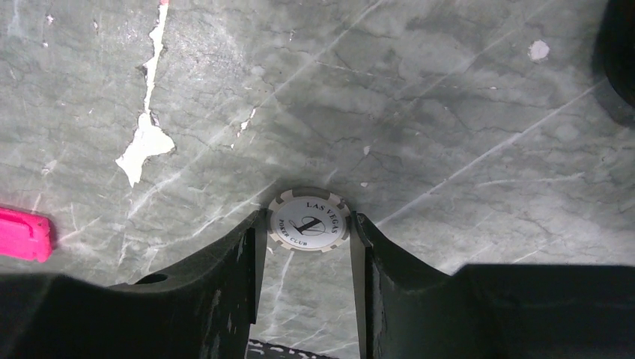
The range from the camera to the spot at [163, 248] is 6.5 inches.
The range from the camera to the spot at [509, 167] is 5.5 inches.
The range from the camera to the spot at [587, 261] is 7.0 inches.
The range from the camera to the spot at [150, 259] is 6.7 inches.
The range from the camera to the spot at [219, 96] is 4.7 inches.
